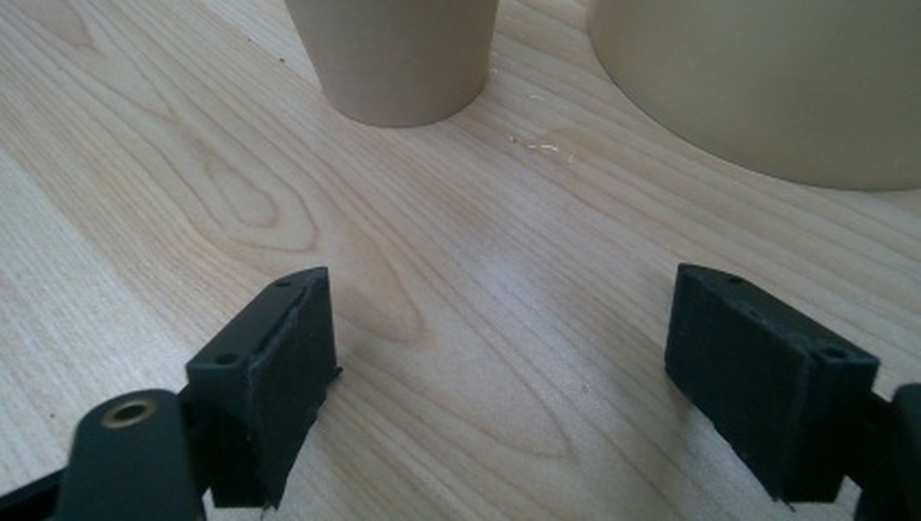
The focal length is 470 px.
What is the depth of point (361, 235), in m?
0.120
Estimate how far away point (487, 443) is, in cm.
9.5
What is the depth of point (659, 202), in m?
0.125
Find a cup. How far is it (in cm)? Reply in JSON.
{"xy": [398, 51], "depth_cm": 11.5}
